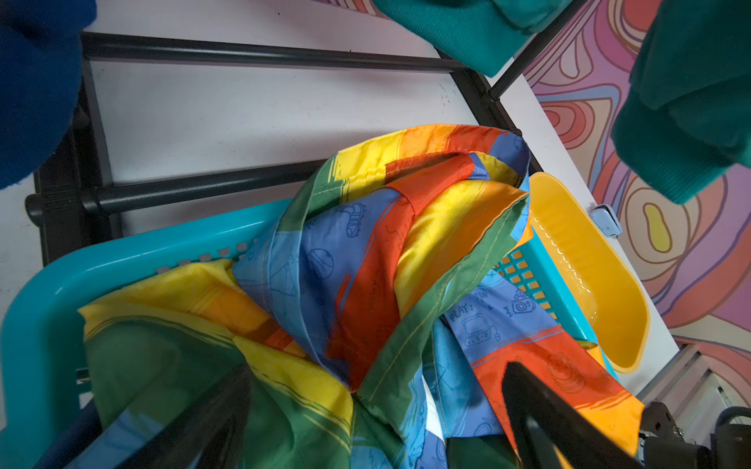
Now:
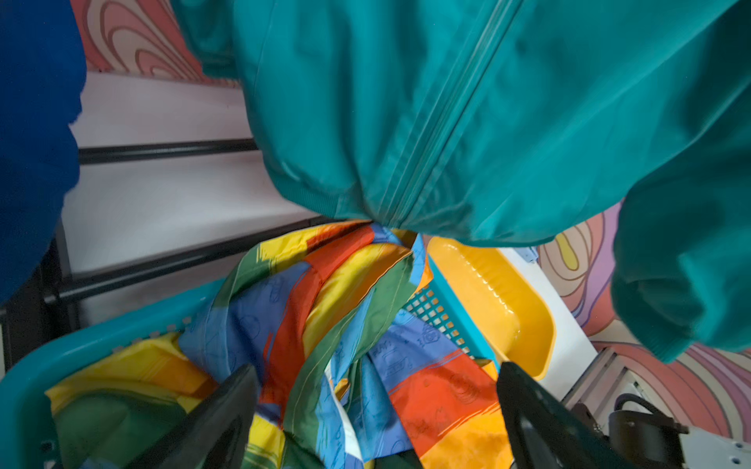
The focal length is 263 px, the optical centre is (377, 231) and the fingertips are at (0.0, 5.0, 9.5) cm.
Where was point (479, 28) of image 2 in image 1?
out of view
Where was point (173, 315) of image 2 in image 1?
[226, 238]
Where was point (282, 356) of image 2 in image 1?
[362, 305]
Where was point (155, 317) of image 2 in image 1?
[206, 237]
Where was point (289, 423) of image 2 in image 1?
[369, 390]
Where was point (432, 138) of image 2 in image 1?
out of view
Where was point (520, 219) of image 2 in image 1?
out of view
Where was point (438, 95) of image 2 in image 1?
out of view
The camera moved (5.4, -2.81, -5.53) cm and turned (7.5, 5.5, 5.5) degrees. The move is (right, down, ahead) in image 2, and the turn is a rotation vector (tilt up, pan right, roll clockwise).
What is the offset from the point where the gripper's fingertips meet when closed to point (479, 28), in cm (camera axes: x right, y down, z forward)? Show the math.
Same point in image 1: out of view, so can't triangulate
Depth by eye ≈ 12.8 cm
Right of the camera ≈ 5.0 cm
Down from the camera ≈ -9.3 cm
From the fingertips = (right, down, depth) − fingertips = (5.0, -9.3, 12.8) − (0.0, 5.0, 9.5) = (5.0, -14.3, 3.3) cm
Between the fingers? no
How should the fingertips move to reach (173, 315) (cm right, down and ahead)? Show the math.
Same point in image 1: (226, 238)
Lens distortion: small, but non-square pixels can throw off triangulation
Depth by eye ≈ 20.4 cm
Right of the camera ≈ -15.9 cm
Down from the camera ≈ 6.1 cm
From the fingertips = (right, down, depth) − fingertips = (-15.9, 6.1, 20.4) − (0.0, 5.0, 9.5) = (-15.9, 1.1, 10.9) cm
Between the fingers? no
